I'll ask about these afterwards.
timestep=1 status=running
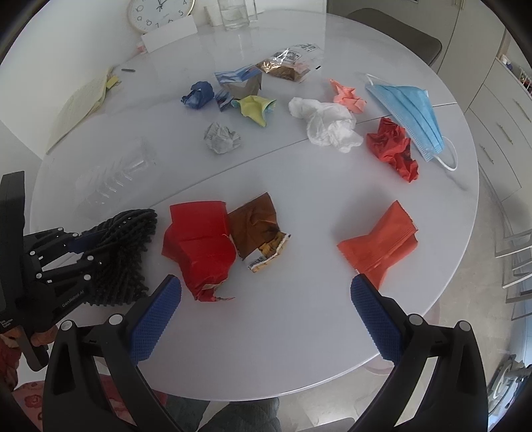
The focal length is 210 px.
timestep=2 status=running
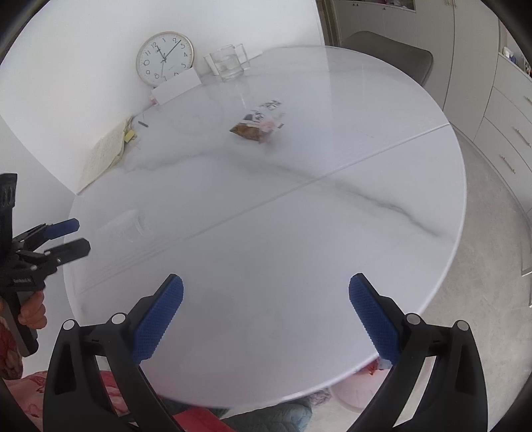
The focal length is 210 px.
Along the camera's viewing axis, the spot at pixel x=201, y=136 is 0.416 meters out.
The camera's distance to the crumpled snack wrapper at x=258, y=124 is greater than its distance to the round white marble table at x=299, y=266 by 0.110 meters.
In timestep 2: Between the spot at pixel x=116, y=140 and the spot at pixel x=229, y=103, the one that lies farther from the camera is the spot at pixel x=116, y=140.
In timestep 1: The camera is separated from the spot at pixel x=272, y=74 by 0.278 meters.
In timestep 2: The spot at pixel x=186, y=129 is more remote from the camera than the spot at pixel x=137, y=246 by 0.150 meters.
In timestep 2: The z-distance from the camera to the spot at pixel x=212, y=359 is 0.194 meters.
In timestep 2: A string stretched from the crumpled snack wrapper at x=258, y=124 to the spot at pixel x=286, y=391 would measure 0.393 meters.
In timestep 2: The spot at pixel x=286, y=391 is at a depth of 0.159 meters.
